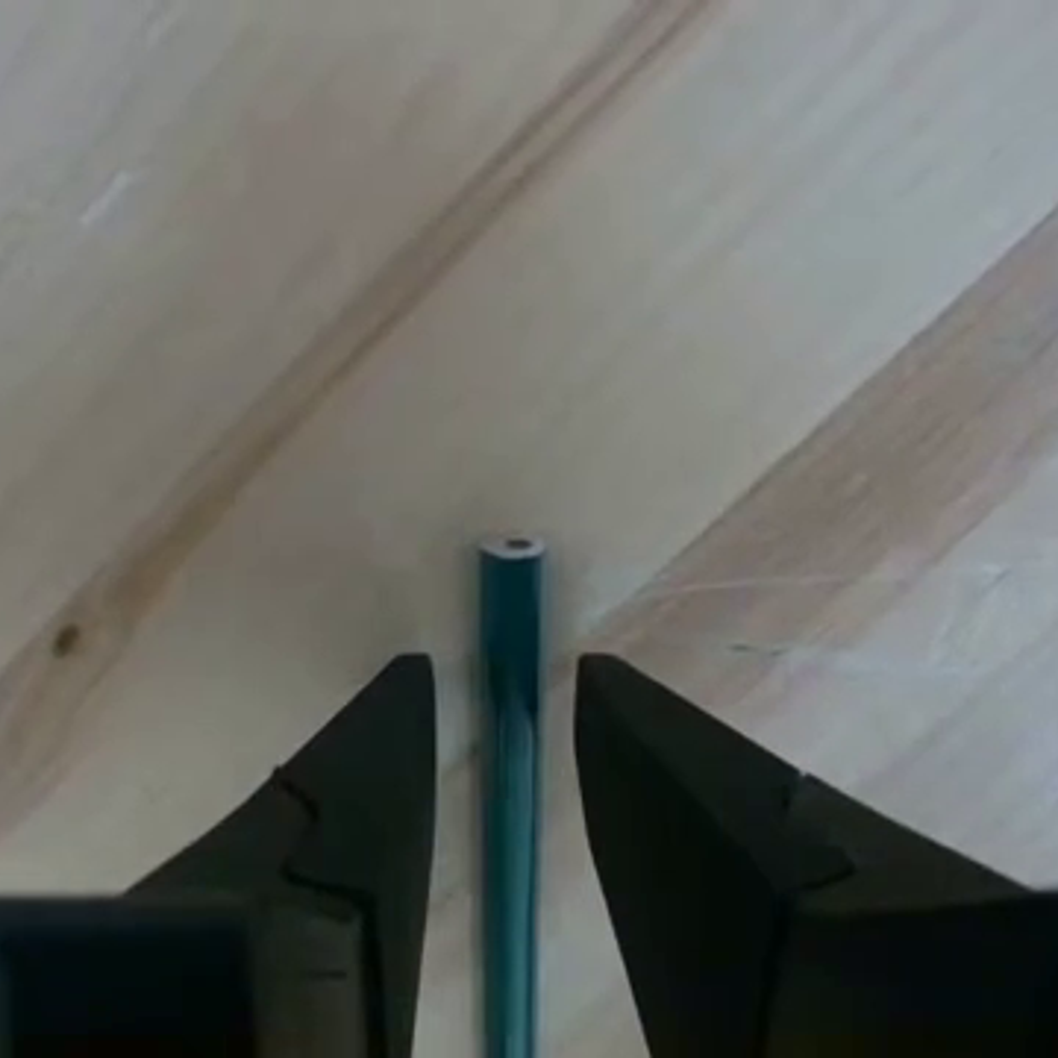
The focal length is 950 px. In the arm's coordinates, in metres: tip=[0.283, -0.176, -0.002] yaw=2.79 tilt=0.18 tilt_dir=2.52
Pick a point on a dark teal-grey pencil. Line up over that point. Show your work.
Dark teal-grey pencil: at (509, 636)
Spot straight below the gripper: (494, 665)
Error right in the picture ≈ 0.002 m
Error up in the picture ≈ 0.004 m
Picture right, in the arm's axes = (cos(yaw), sin(yaw)) = (cos(2.79), sin(2.79)) = (-0.939, 0.344)
Picture up, in the arm's axes = (-sin(yaw), cos(yaw)) = (-0.344, -0.939)
Move = error right × picture right + error up × picture up = 0.002 × (-0.939, 0.344) + 0.004 × (-0.344, -0.939) = (-0.003, -0.003) m
New position = tip + move = (0.283, -0.176) + (-0.003, -0.003) = (0.280, -0.179) m
Length of the move = √((-0.003)² + (-0.003)²) = 0.004 m
Lined up before the move (within 0.02 m)? 0.004 < 0.02, so yes
